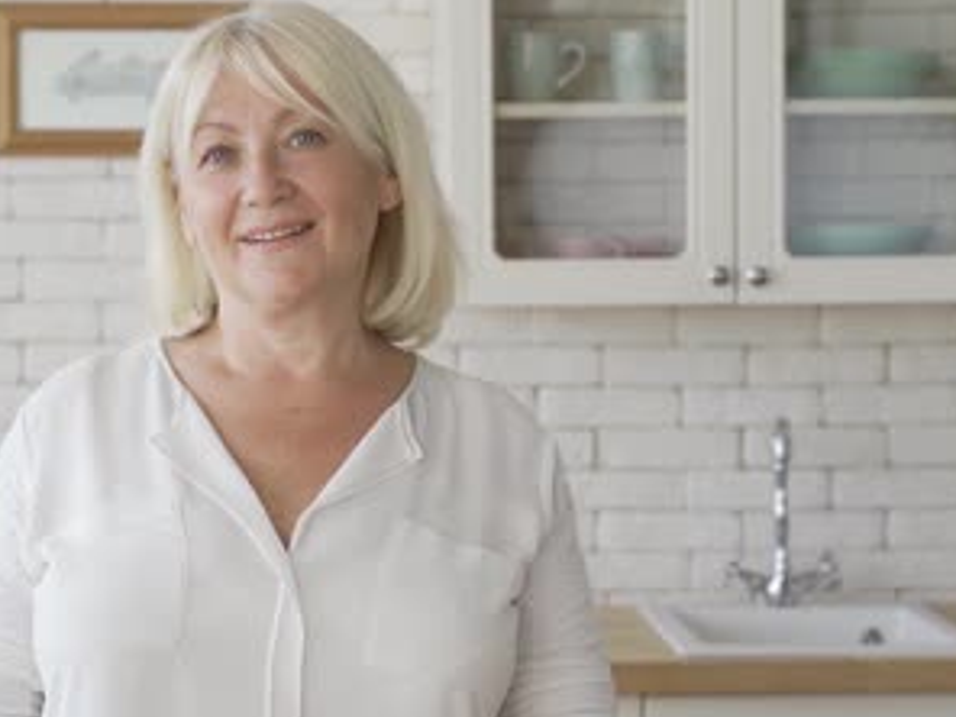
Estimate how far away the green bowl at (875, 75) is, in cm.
355.1
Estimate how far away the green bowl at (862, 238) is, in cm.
354.3
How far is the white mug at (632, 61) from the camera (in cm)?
354.1
